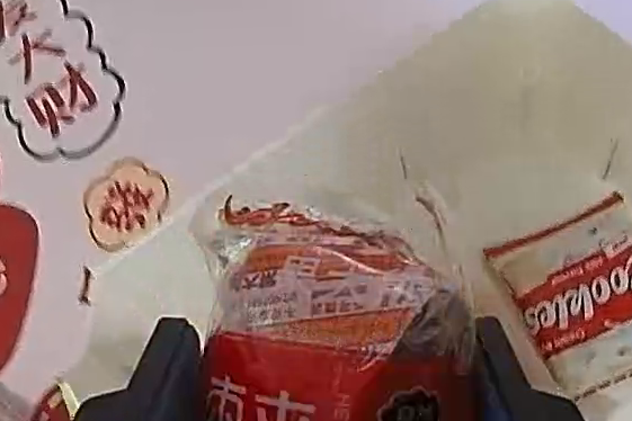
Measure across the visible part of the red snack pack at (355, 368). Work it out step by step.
Actual size ≈ 4.1 cm
Edge pixels: (204, 357), (469, 378)
Apparent size = √((469 − 204)² + (378 − 357)²) = 266 px
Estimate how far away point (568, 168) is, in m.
0.32
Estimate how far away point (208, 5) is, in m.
0.43
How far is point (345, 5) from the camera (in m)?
0.41
